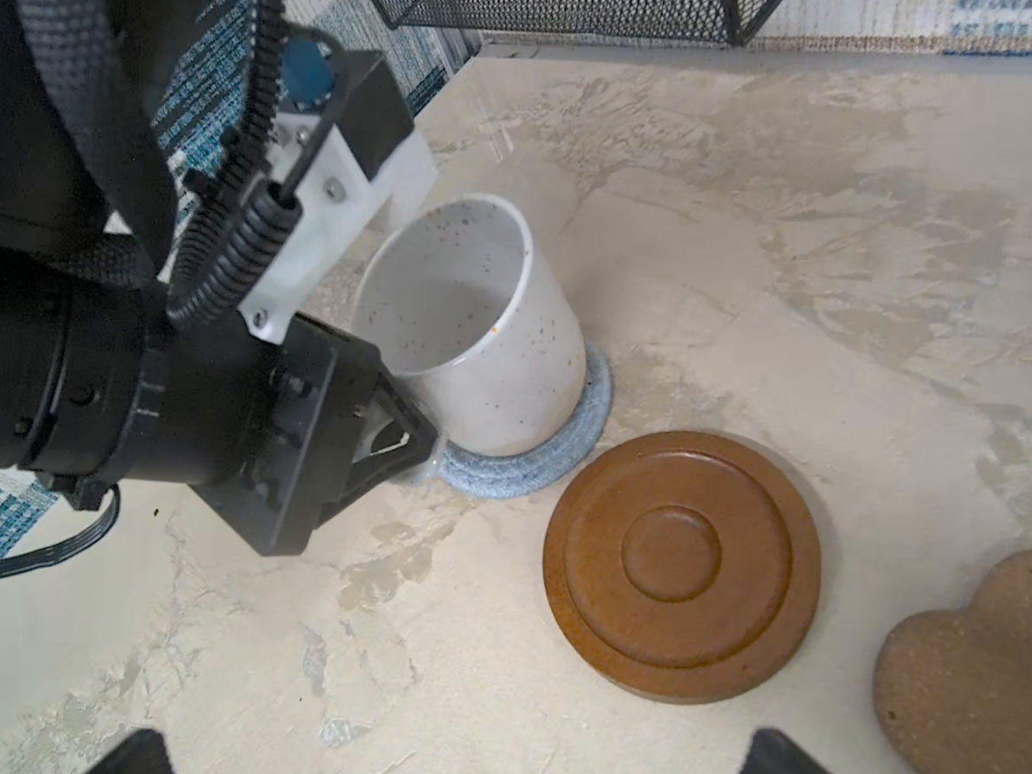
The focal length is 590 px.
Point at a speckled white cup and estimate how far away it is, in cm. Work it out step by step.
Position in the image: (479, 386)
Edge pixels: (410, 388), (549, 269)
Size in pixels = √((549 - 410)² + (388 - 269)²) = 183 px
True size ≈ 7.4 cm
Distance from the camera = focal length · true size / size in pixels = 590 · 7.4 / 183 = 23.9 cm
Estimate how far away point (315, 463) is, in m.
0.17
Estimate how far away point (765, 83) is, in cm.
38.4
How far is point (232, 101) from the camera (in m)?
0.53
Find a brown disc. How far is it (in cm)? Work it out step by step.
Position in the image: (684, 545)
Edge pixels: (544, 566), (819, 566)
Size in pixels = 819 - 544 = 275 px
True size ≈ 10.6 cm
Distance from the camera = focal length · true size / size in pixels = 590 · 10.6 / 275 = 22.7 cm
